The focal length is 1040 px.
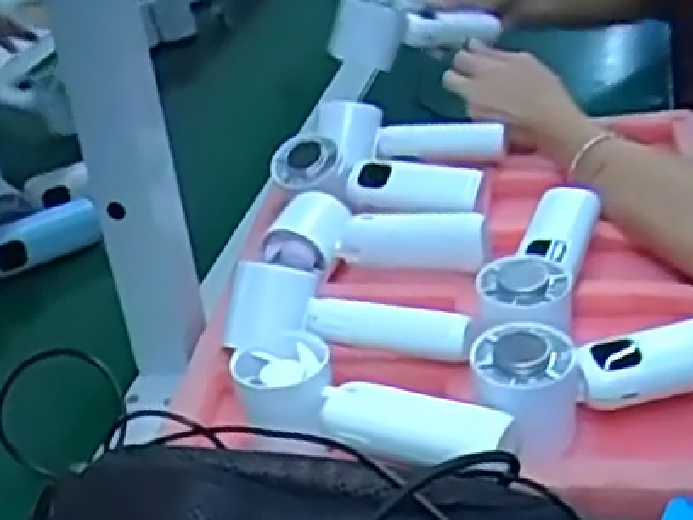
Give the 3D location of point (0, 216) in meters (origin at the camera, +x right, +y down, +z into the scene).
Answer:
(-0.284, -0.036, 0.843)

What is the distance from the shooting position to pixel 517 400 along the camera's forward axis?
527mm

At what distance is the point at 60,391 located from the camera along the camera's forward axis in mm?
576

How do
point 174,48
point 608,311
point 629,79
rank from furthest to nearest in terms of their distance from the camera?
point 174,48 > point 629,79 > point 608,311

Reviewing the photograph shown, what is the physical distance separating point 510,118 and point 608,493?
370 mm

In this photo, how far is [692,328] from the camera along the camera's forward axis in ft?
1.827

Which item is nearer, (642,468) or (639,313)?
(642,468)

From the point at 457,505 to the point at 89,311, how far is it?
454mm

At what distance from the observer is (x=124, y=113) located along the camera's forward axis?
0.574 m

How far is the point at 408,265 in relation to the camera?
70.2cm

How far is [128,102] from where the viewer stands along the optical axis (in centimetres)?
57.1

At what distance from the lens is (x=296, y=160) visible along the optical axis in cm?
78.0

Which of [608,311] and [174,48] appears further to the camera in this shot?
[174,48]

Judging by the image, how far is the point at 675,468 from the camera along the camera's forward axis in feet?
1.665

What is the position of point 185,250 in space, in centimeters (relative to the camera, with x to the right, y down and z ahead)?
(-10.1, -0.6, 65.5)

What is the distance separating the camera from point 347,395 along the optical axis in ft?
1.833

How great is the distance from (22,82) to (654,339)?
0.765 m

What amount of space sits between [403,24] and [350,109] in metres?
0.105

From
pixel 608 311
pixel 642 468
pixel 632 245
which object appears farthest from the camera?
pixel 632 245

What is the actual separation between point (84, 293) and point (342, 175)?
0.752ft

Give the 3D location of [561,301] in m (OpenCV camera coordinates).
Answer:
(0.120, 0.023, 0.590)

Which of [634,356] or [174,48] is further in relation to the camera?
[174,48]

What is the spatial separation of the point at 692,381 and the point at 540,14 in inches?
20.70
